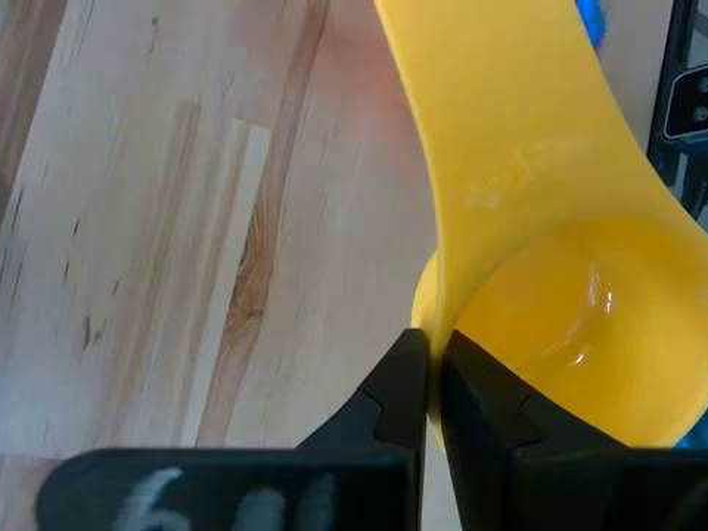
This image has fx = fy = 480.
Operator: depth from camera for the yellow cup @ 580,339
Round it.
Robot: 13 cm
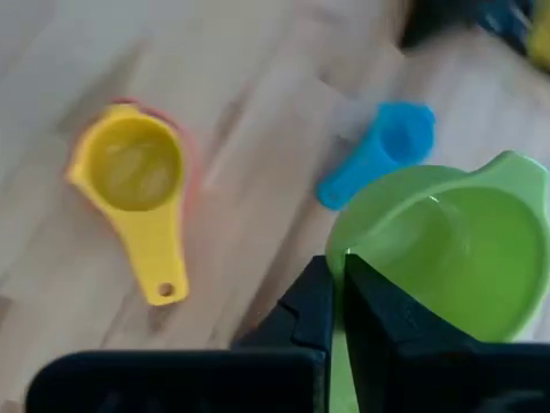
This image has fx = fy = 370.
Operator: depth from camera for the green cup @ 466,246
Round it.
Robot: 13 cm
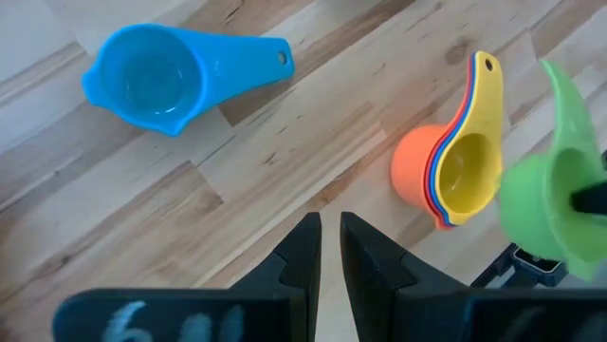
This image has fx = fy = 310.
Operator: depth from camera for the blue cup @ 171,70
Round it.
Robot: 21 cm
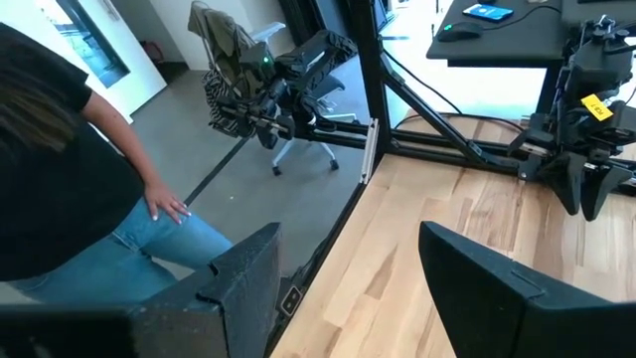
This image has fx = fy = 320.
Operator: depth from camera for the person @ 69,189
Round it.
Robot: 78 cm
